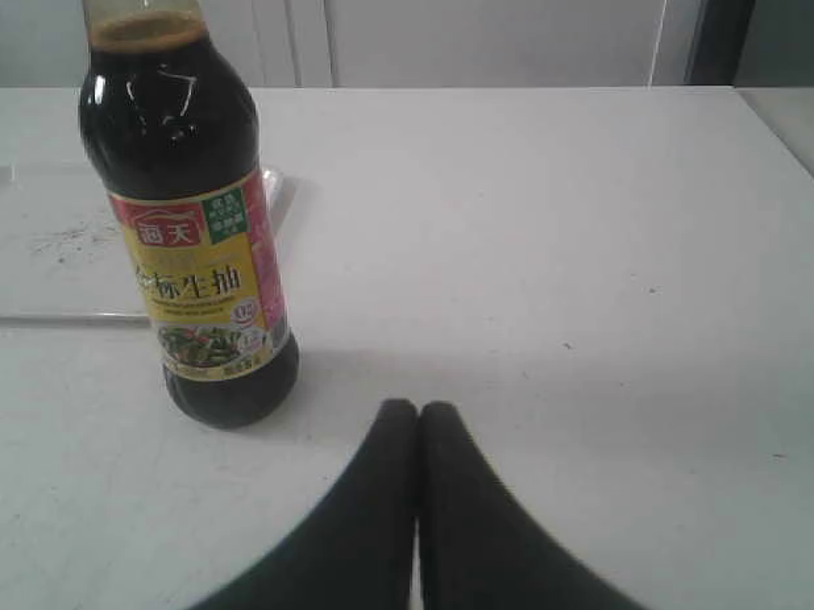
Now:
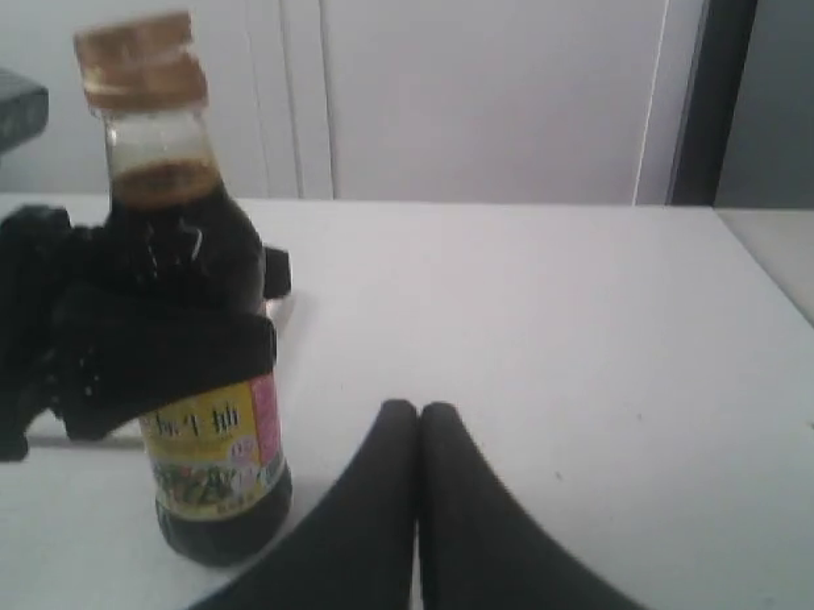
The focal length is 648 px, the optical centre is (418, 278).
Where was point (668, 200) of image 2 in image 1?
[686, 81]
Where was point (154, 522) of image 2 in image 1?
[162, 386]
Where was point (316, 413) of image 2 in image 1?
[321, 290]
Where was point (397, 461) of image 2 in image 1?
on the gripper
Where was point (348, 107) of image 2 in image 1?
out of view
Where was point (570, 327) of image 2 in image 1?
[578, 206]
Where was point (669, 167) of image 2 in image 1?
[687, 49]
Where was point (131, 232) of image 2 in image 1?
[113, 82]
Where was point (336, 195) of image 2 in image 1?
[335, 84]
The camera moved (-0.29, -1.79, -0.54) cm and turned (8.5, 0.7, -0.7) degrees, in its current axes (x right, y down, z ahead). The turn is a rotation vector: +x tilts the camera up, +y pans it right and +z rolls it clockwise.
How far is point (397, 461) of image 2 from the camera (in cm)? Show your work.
Match in image 1: it moves with the camera, so can't triangulate
Depth by eye: about 9.2 cm
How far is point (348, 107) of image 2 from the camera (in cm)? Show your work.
Match in image 1: out of view, so can't triangulate
Depth by eye: about 118.8 cm
